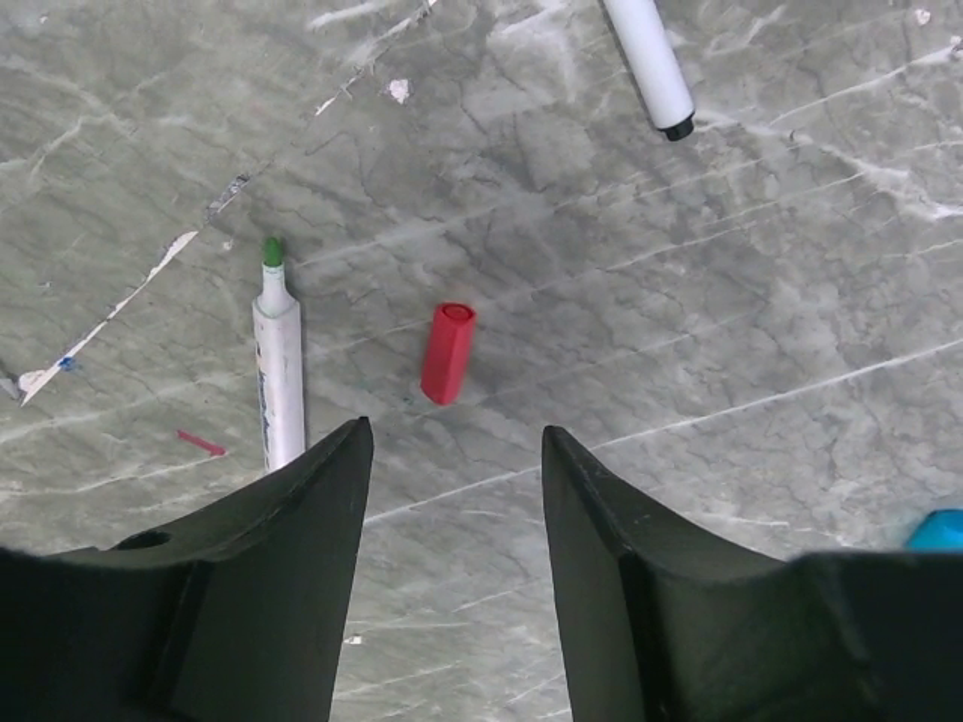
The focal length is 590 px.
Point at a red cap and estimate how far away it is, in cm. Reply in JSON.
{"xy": [447, 354], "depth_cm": 17.7}
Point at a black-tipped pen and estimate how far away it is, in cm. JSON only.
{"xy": [650, 63], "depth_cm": 13.6}
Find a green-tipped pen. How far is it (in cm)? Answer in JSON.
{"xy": [274, 369], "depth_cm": 16.9}
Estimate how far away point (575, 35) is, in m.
0.137
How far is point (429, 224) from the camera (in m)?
0.160
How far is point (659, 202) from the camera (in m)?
0.165
